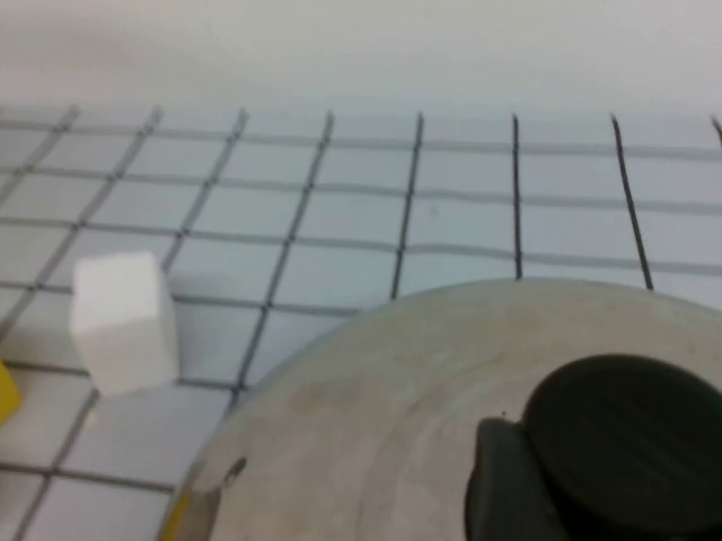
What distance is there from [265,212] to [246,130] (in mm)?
82

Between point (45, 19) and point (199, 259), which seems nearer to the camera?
point (199, 259)

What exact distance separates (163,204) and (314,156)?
0.084 metres

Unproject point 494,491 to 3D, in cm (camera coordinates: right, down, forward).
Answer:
(1.8, 2.7, 9.0)

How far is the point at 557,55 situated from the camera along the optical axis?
0.354m

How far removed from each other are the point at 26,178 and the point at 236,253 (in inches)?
5.45

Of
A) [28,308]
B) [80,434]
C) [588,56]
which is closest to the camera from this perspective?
[80,434]

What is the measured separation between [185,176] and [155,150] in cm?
3.5

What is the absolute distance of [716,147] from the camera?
1.184 feet

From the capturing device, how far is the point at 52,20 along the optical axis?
0.380 metres

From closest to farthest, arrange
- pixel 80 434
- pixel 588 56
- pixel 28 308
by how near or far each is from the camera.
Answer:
pixel 80 434 < pixel 28 308 < pixel 588 56

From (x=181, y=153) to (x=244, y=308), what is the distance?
0.136m

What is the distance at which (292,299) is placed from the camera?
0.939 feet

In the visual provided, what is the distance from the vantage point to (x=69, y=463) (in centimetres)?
22.9

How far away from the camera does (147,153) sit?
381 mm

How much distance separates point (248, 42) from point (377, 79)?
0.237 ft

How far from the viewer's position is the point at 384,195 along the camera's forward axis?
34.1cm

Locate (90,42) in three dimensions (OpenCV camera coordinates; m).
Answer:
(-0.149, -0.136, 0.385)

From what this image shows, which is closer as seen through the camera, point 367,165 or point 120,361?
point 120,361

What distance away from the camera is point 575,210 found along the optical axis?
1.068ft

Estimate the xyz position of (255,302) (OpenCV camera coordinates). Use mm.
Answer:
(-43, 7, 286)

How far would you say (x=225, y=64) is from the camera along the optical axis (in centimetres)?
38.2
